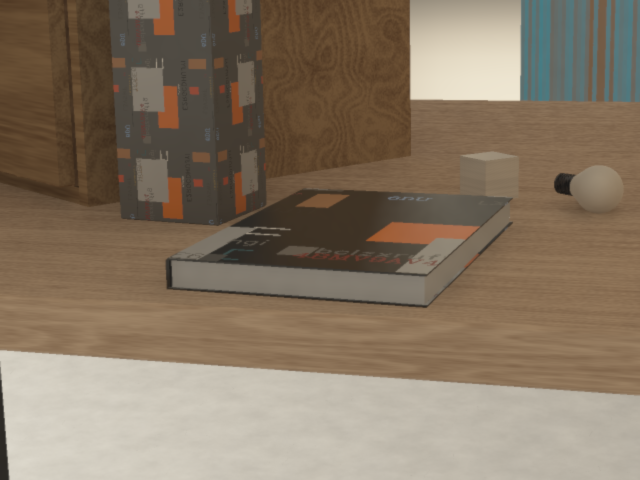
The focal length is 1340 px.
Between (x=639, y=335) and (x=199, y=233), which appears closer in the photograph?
(x=639, y=335)

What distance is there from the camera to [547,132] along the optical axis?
119.5 cm

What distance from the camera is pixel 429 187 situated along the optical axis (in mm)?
945

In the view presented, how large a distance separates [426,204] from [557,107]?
604 millimetres

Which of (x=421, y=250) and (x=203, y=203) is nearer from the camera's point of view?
(x=421, y=250)

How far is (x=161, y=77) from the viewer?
0.83 metres

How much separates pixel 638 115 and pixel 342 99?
39.2cm

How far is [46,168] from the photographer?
916 mm

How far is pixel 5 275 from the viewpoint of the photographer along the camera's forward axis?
720 millimetres

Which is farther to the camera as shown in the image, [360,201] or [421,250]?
[360,201]

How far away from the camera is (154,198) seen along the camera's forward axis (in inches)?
33.34

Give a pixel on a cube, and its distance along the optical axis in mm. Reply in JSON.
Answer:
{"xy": [489, 174], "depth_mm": 884}

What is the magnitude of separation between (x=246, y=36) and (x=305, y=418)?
1.73m

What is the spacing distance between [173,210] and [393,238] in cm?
18.7

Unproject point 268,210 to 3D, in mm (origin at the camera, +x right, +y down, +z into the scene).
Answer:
(-31, -17, 793)

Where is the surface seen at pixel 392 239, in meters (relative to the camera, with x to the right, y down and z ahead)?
(0.038, 0.000, 0.709)

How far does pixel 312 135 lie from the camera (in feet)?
3.33

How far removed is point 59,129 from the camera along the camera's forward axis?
89.9 centimetres
